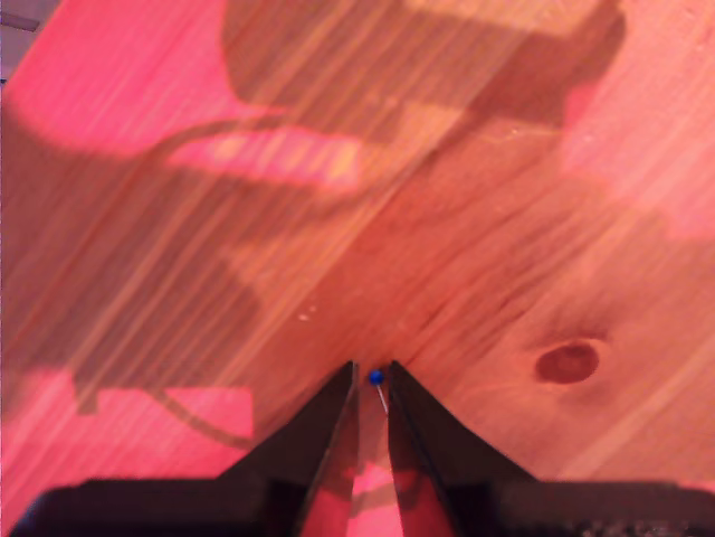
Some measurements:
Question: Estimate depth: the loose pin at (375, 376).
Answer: about 13.3 cm

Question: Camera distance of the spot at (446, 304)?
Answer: about 13.1 cm

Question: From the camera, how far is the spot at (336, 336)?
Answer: about 13.2 cm

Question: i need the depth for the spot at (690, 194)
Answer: about 12.5 cm

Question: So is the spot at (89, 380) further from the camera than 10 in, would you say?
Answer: no

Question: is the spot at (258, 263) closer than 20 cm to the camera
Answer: yes

